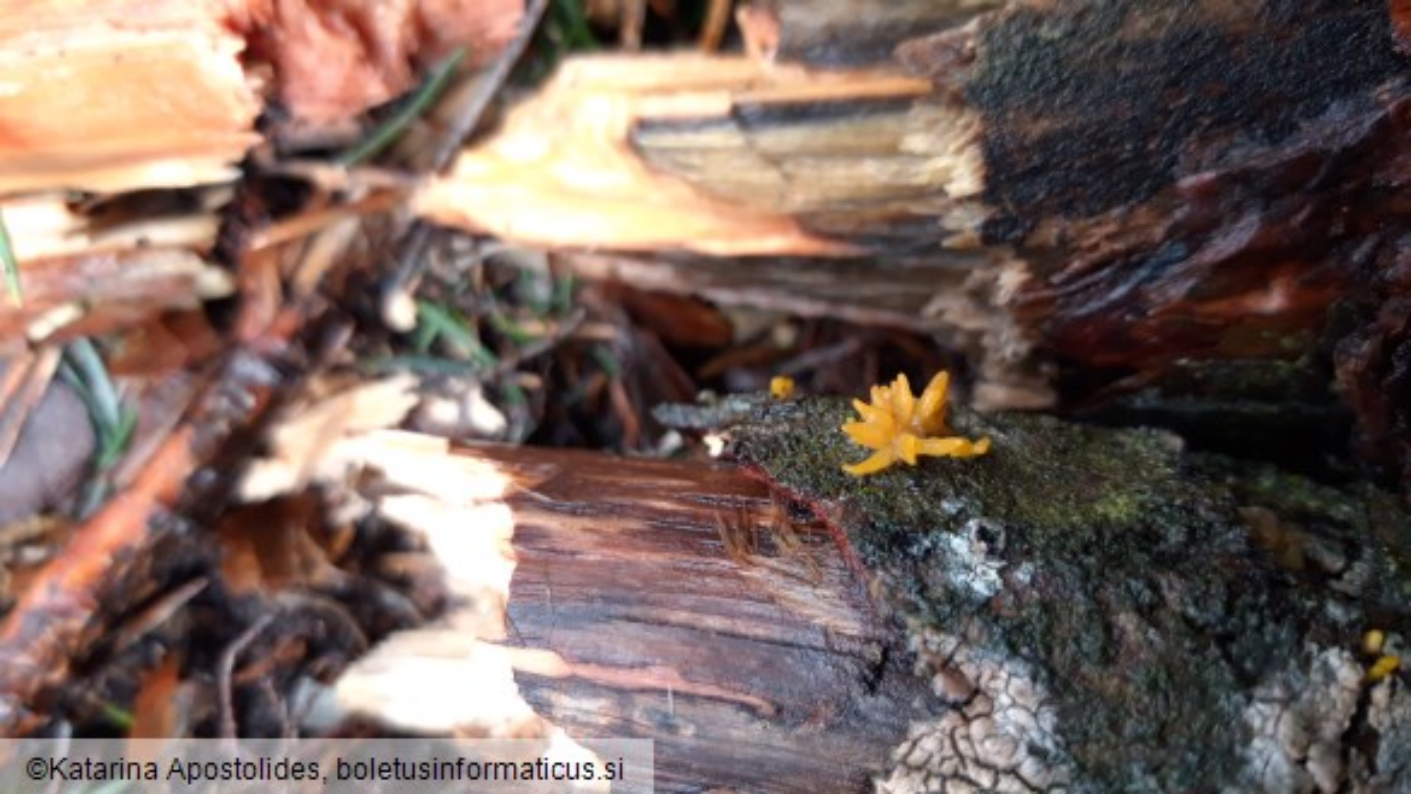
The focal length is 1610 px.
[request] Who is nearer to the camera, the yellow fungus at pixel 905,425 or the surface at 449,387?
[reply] yellow fungus at pixel 905,425
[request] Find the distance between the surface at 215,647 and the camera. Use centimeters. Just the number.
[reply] 19.8
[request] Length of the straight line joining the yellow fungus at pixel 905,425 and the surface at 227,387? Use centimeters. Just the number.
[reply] 8.7
